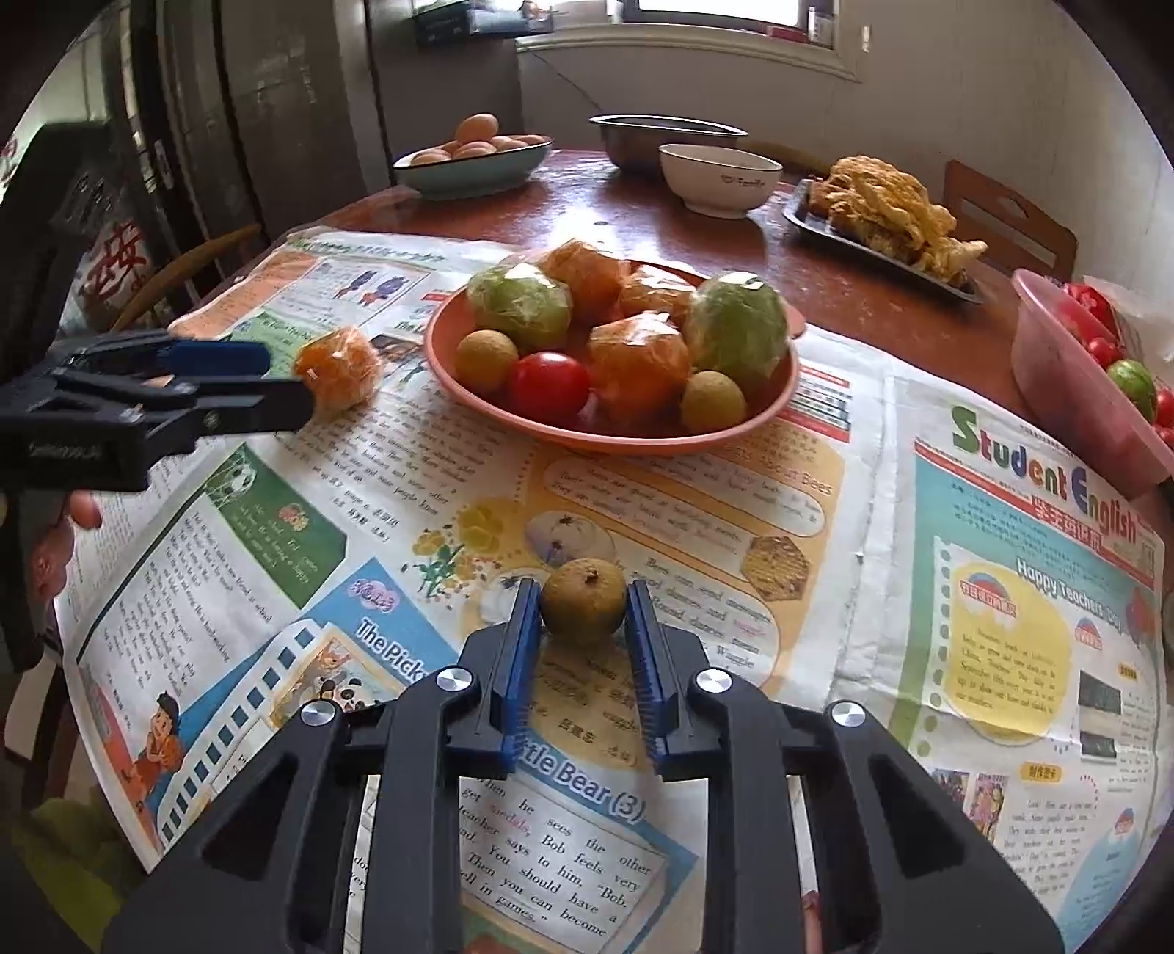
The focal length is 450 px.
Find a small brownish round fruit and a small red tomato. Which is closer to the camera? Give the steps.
Small brownish round fruit: at (580, 601), depth ≈ 11.2 cm
Small red tomato: at (548, 385), depth ≈ 15.6 cm
Comparison: 11.2 < 15.6
Closer to the camera: small brownish round fruit
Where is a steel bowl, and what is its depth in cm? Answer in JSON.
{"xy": [633, 140], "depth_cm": 38.1}
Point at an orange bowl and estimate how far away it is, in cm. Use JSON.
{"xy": [454, 319], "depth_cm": 19.1}
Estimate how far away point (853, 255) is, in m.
0.30
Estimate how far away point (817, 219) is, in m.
0.37
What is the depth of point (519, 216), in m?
0.35
